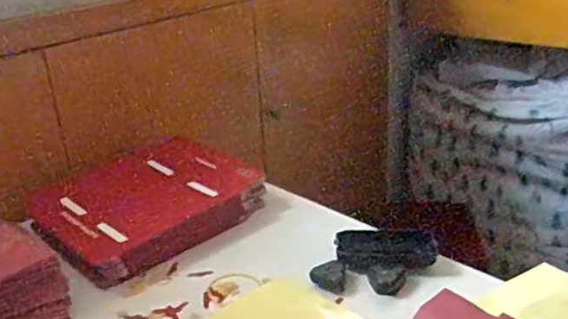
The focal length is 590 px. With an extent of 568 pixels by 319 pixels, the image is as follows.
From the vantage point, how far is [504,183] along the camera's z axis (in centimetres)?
141.8

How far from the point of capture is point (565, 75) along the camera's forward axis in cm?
130.2

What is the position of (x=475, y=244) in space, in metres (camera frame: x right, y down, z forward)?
(0.464, 0.209, 1.457)

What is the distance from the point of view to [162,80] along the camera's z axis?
94.2 centimetres

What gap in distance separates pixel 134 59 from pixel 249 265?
404 millimetres

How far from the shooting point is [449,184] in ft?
4.802

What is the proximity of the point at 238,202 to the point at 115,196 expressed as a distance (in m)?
0.164

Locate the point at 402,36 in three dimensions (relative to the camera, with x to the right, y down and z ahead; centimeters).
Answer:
(28.1, -29.2, 142.7)

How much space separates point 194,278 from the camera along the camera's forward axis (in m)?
0.665

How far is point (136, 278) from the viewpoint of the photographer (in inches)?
26.19

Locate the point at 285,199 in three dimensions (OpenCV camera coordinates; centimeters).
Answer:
(0.1, 5.6, 81.4)

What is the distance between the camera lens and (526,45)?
1.365 m

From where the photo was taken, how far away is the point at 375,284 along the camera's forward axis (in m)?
0.644

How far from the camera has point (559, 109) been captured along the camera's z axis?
130.7 centimetres
